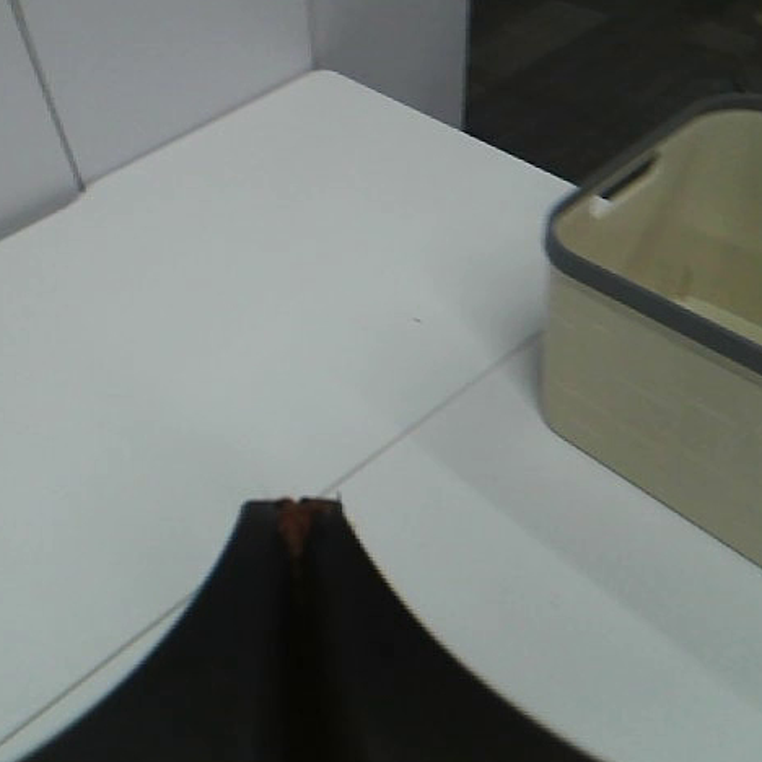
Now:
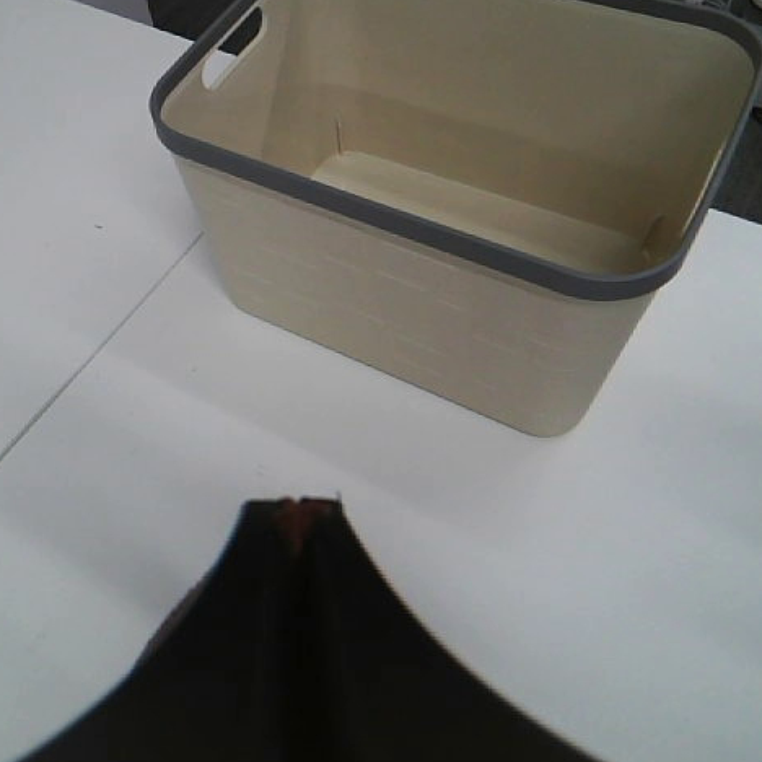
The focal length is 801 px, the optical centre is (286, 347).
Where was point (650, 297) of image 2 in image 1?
out of view
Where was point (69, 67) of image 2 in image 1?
[409, 170]
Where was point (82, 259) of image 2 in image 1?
[397, 346]
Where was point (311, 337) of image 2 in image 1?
[629, 479]
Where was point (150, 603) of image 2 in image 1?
hidden
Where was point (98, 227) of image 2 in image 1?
[417, 319]
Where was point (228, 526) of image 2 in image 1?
[515, 650]
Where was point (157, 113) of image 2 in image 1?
[551, 229]
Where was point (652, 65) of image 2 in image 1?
out of view
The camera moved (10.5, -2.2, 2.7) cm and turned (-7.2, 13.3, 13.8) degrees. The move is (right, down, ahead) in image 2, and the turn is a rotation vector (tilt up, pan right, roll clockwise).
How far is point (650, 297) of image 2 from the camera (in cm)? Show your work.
Same point in image 1: out of view, so can't triangulate
Depth ≈ 45.7 cm
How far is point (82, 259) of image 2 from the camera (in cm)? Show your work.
Same point in image 1: (397, 346)
Lens distortion: small
With the camera's turn undone = (397, 346) rotated by (7.2, -13.3, -13.8) degrees = (196, 241)
Disparity in x = 196 - 82 = 114 px
Pixels from centre = 196 - 286 = -90 px
Depth = (focal length · move right - pixels from centre · move ahead) / disparity = (801 · 10.5 - (-90) · 2.7) / 114 = (8410.5 - (-243)) / 114 = 8653.5 / 114 = 75.9 cm
